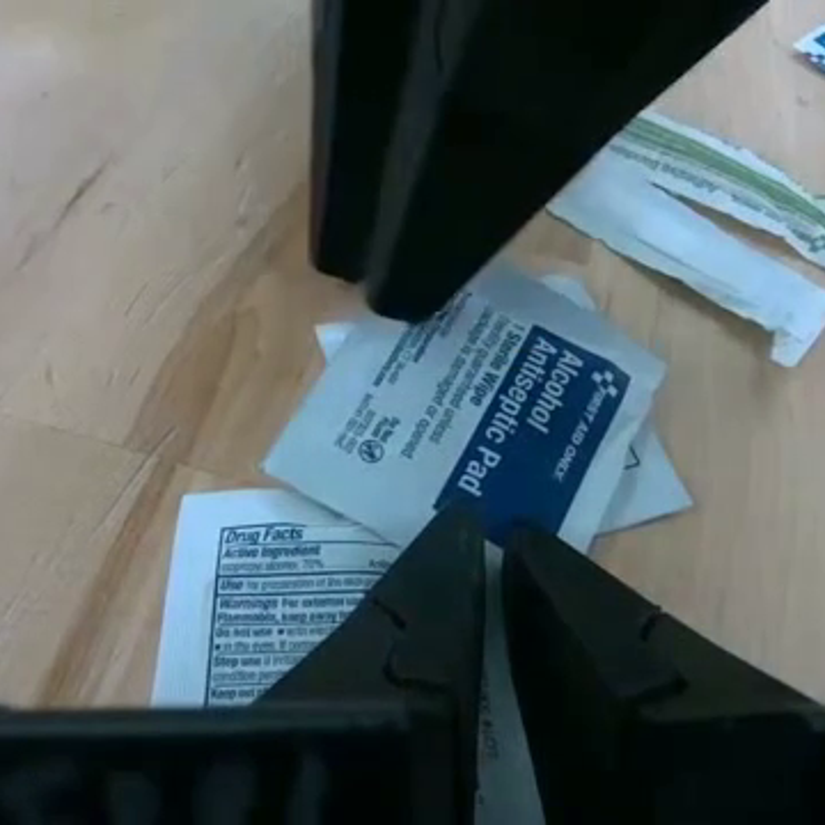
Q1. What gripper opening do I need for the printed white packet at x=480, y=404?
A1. 5.1 centimetres

